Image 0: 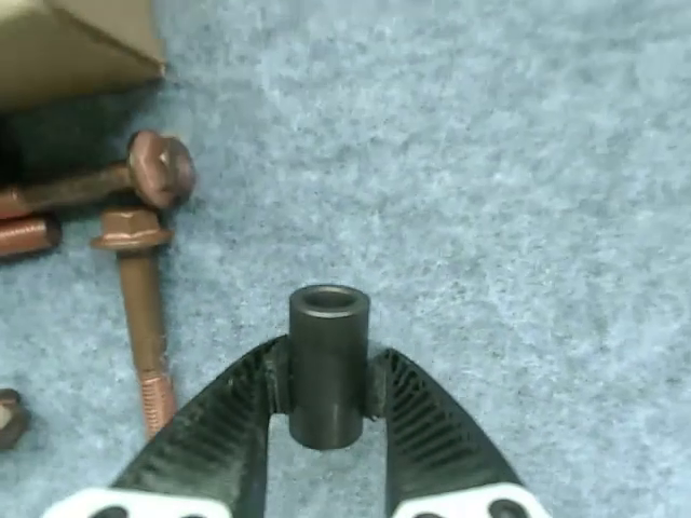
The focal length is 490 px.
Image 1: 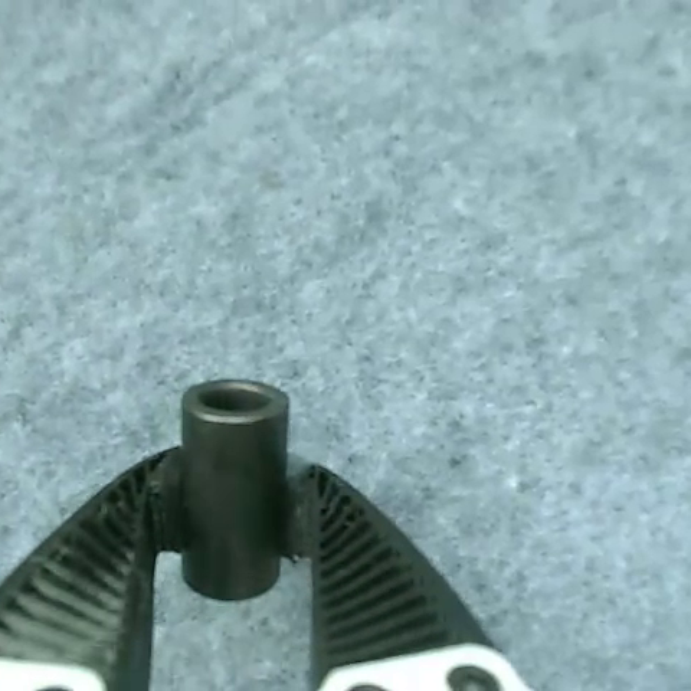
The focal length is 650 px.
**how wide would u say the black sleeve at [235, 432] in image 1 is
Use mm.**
19 mm

